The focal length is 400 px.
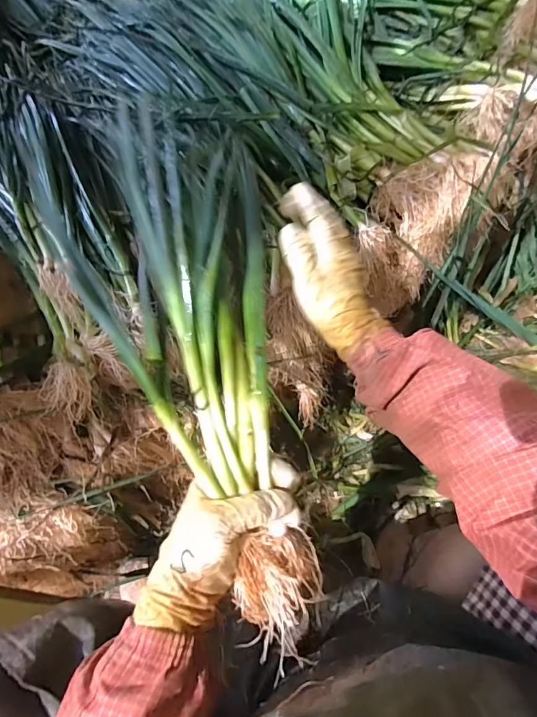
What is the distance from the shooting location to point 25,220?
0.551 metres

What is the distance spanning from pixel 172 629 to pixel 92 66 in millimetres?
814

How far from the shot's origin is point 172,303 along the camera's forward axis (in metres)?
0.362

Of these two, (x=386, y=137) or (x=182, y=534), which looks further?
(x=386, y=137)

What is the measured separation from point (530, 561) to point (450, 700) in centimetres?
10.5

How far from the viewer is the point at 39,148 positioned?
60.1 centimetres

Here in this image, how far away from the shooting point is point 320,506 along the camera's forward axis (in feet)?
2.346

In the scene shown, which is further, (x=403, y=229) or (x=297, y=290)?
(x=403, y=229)

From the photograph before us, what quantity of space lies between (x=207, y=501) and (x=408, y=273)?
478 millimetres

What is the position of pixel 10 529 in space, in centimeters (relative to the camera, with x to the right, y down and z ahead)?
(-28.6, 18.9, 44.6)

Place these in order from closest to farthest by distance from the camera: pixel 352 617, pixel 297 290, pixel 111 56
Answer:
pixel 297 290 → pixel 352 617 → pixel 111 56

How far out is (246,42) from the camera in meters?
0.632

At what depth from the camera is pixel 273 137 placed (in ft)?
1.927

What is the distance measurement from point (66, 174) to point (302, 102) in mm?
359

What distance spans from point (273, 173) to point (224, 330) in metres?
0.341

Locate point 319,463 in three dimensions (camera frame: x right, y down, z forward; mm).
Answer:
(94, 193, 742)

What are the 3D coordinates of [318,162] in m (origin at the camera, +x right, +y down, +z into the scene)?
(0.073, -0.286, 0.589)

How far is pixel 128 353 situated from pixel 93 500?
0.245 metres

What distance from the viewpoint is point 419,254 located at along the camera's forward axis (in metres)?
0.620

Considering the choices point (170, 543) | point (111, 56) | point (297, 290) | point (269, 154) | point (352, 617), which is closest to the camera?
point (170, 543)

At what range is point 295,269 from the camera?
1.231 feet

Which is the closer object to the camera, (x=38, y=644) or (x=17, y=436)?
(x=38, y=644)

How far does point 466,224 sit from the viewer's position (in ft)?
2.035
